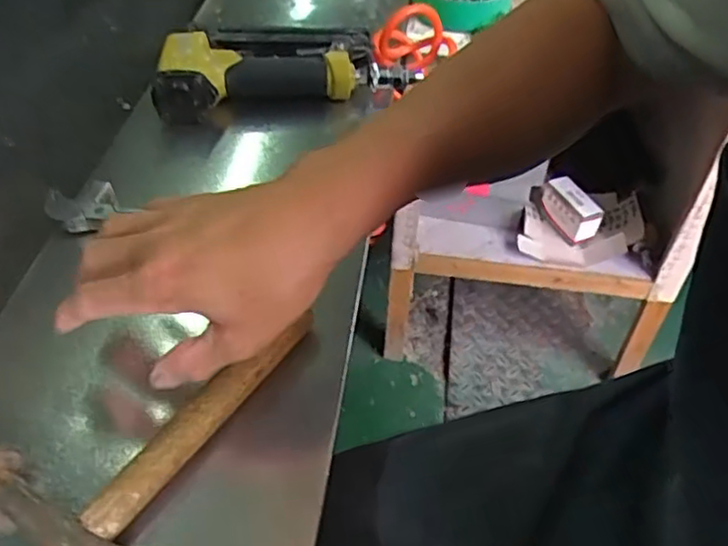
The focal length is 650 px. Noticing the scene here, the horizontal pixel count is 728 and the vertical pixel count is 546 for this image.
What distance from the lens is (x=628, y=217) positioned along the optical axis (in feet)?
3.452

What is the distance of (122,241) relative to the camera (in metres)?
0.343

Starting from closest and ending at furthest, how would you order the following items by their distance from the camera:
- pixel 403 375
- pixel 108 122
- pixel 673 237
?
pixel 108 122 < pixel 673 237 < pixel 403 375

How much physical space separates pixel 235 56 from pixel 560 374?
0.928 metres

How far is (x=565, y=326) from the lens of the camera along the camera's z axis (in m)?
1.320

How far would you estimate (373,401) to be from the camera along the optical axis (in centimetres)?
117.9

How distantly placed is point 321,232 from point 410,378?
0.938 meters

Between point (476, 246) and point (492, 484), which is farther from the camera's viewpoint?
point (476, 246)

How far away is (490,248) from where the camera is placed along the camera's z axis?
109.0cm

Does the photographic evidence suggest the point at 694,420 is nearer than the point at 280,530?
Yes

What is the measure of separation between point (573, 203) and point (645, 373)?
638mm

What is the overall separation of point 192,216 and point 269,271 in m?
0.055

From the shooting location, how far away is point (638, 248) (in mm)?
1030

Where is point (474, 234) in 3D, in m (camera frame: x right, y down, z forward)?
(0.179, -0.063, 1.062)

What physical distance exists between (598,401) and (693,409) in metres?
0.182

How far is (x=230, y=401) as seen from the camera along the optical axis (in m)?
0.364

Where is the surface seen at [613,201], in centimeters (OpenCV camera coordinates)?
(43.6, -12.4, 114.3)

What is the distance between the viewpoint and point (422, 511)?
0.392 meters

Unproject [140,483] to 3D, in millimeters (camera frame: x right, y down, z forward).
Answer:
(-111, 105, 326)

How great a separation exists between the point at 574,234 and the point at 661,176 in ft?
0.748

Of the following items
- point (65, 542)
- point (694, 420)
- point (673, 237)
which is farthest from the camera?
point (673, 237)

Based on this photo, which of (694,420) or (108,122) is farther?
(108,122)

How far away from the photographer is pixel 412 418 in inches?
45.98
